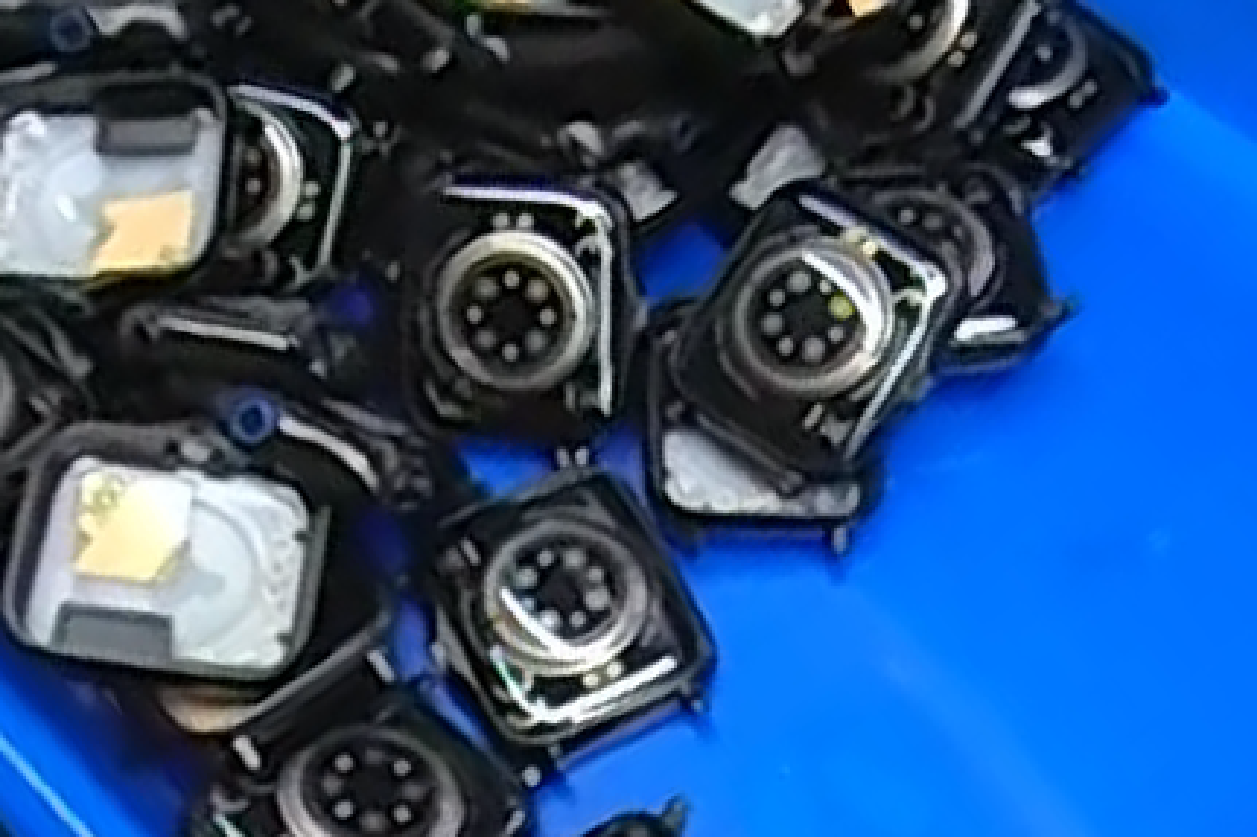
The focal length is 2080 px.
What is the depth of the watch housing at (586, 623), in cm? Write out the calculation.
Opposite edges: (472, 504), (587, 748)
Real size ≈ 4.1 cm
Size in pixels = √((587 − 472)² + (748 − 504)²) = 270 px
Depth = focal length × real size / size in pixels = 2080 × 4.1 / 270 = 31.6 cm
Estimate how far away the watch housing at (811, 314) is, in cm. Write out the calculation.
Opposite edges: (890, 226), (743, 450)
Real size ≈ 4.2 cm
Size in pixels = √((890 − 743)² + (450 − 226)²) = 268 px
Depth = focal length × real size / size in pixels = 2080 × 4.2 / 268 = 32.6 cm
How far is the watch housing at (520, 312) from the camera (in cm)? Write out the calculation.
Opposite edges: (520, 184), (520, 437)
Real size ≈ 4.0 cm
Size in pixels = 437 − 184 = 253 px
Depth = focal length × real size / size in pixels = 2080 × 4.0 / 253 = 32.9 cm
